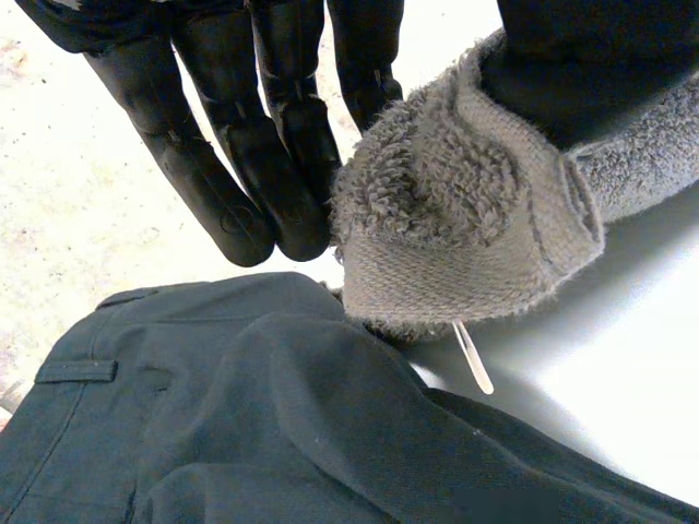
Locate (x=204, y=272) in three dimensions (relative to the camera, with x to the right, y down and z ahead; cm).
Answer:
(-20.2, 0.9, 59.4)

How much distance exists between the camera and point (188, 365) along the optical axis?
238 millimetres

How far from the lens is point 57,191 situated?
20.45 inches

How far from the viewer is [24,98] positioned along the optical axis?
0.49 meters

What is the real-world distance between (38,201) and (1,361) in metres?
0.21

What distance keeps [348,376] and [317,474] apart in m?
0.04

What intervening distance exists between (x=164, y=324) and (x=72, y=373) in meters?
0.07

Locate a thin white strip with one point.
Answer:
(472, 358)

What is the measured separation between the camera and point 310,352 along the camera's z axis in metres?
0.18

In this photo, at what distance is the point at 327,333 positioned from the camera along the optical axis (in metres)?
0.19

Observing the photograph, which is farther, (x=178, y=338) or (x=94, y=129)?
(x=94, y=129)

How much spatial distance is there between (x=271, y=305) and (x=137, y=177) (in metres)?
0.40

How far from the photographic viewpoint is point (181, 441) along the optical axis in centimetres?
19.6

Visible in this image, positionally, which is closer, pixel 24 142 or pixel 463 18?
pixel 24 142

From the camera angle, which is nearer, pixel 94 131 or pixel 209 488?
pixel 209 488

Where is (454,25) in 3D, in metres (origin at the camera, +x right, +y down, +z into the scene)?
(0.157, -0.361, 0.638)

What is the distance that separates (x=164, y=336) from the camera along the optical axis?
26.3 centimetres

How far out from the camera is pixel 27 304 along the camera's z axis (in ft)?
1.75
